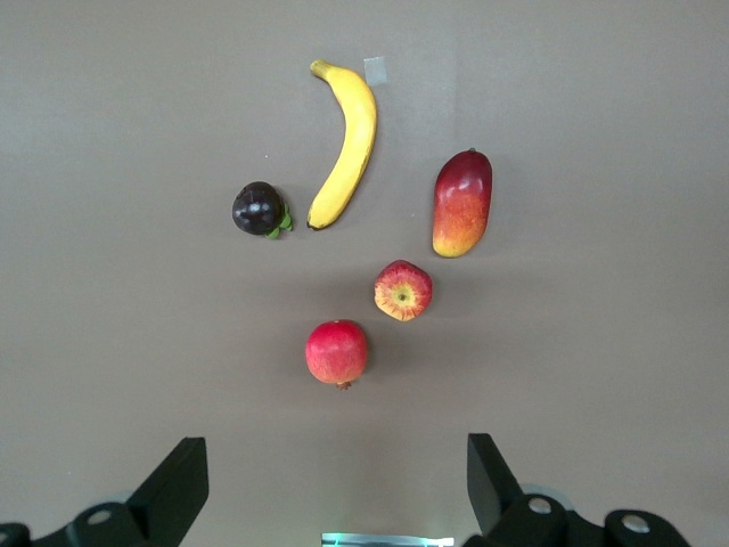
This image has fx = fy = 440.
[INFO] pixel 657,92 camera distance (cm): 48.6
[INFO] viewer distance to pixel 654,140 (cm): 49.8
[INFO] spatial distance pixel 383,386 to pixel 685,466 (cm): 42.0
